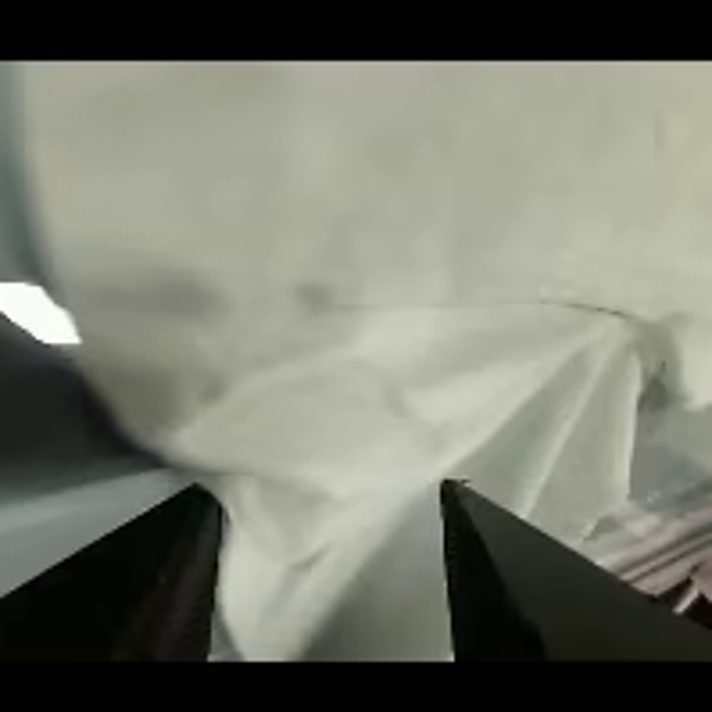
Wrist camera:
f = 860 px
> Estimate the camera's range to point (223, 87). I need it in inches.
It's roughly 4.8in from the lens.
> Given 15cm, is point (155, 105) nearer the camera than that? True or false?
True.
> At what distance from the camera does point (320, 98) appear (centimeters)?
It's roughly 13.3cm from the lens.
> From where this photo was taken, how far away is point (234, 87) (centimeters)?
That's 12.2cm.
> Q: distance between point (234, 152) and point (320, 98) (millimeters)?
Estimated: 16mm.
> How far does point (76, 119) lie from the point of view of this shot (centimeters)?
It's 11.1cm away.
